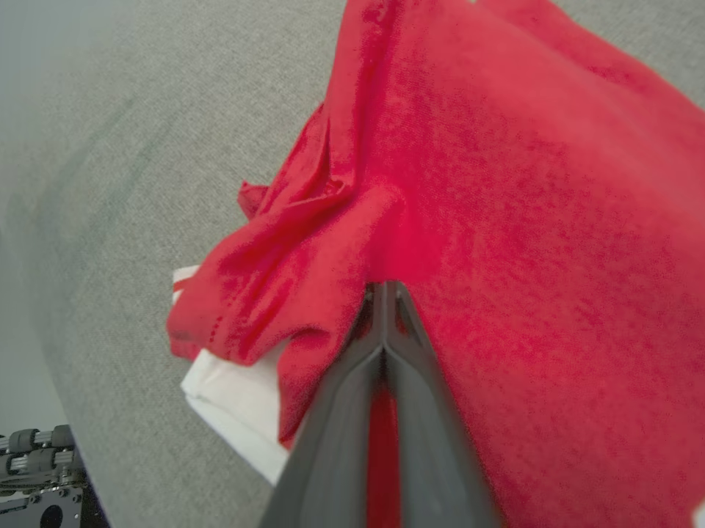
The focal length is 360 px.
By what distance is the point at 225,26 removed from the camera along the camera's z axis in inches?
9.13

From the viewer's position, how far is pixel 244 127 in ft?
0.591

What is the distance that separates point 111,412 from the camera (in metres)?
0.141

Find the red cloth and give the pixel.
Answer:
[561, 221]

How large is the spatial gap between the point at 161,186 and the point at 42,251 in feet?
0.256

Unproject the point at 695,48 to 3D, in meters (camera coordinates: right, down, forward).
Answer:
(0.133, -0.084, 0.127)

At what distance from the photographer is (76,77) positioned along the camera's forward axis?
256mm

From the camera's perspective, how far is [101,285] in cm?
16.8

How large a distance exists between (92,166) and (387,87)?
0.175m

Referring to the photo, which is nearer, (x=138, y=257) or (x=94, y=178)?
(x=138, y=257)

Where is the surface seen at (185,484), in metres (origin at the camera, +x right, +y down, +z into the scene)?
(-0.055, 0.073, 0.121)

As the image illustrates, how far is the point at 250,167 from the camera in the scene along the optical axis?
0.167 m

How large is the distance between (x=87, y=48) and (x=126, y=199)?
0.611 feet

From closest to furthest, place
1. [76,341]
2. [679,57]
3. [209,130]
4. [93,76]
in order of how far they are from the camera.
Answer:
[679,57]
[76,341]
[209,130]
[93,76]

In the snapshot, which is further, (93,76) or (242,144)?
(93,76)

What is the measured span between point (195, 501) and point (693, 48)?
0.245m

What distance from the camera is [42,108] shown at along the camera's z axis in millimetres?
251

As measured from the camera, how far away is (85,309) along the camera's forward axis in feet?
0.544
